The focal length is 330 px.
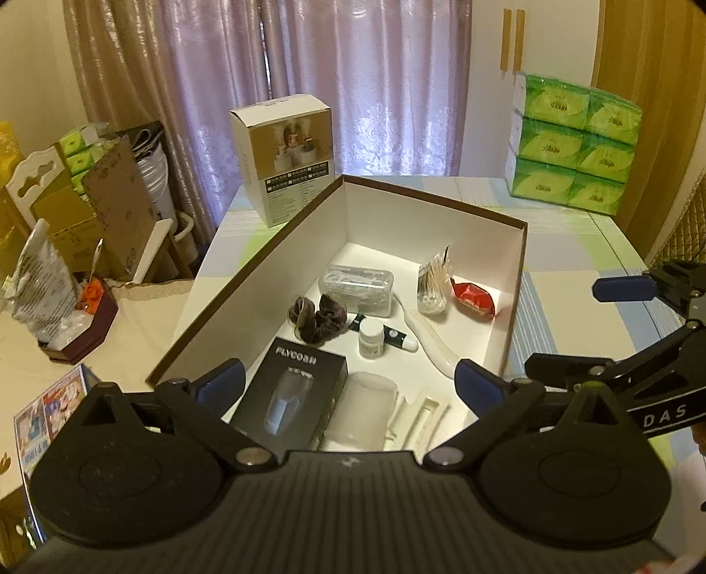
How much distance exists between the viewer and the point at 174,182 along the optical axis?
140.7 centimetres

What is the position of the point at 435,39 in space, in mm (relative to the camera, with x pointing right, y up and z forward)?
(342, 987, 1042)

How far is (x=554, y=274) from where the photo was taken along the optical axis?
1.460ft

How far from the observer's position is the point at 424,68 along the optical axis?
3.743 ft

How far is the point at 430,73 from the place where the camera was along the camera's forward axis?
45.30 inches

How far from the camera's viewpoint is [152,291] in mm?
841

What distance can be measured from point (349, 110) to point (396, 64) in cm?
30.2

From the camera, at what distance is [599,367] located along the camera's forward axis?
118 millimetres

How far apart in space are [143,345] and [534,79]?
3.421 ft

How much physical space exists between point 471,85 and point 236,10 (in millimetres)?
1028

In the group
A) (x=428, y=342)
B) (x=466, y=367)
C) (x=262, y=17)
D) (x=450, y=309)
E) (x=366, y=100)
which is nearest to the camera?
(x=466, y=367)

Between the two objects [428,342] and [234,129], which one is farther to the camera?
[234,129]

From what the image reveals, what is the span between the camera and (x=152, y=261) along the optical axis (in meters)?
1.04

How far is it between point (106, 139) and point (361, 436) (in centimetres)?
133.3

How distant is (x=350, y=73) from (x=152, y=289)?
3.745ft

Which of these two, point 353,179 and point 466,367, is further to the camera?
point 353,179

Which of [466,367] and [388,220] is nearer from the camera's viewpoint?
[466,367]

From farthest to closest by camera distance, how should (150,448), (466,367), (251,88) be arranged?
(251,88) → (466,367) → (150,448)

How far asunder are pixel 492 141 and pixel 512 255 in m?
0.96

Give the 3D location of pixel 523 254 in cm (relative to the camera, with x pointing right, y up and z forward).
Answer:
(18.1, 2.9, 31.2)

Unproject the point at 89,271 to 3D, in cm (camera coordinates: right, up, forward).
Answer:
(-85.4, 3.3, 82.1)

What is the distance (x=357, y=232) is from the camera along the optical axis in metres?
0.48

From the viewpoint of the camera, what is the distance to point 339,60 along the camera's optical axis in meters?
1.17
